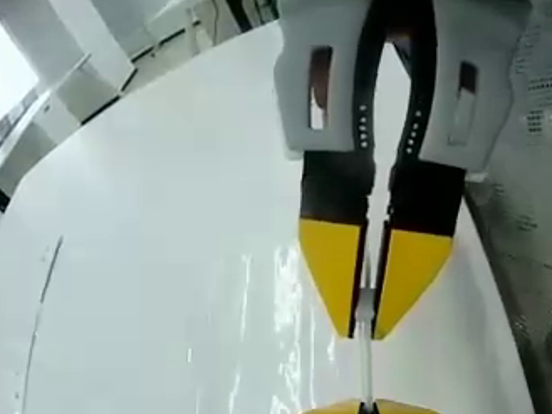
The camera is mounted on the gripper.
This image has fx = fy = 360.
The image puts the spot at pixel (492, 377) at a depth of 16.2 cm.
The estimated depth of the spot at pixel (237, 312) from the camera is 27.9 cm.
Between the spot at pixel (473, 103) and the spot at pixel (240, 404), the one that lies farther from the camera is the spot at pixel (240, 404).
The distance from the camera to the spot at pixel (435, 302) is 20.9 cm.
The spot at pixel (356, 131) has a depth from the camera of 12.1 cm.
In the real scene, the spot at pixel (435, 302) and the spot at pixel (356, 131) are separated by 14.6 cm, point to point.
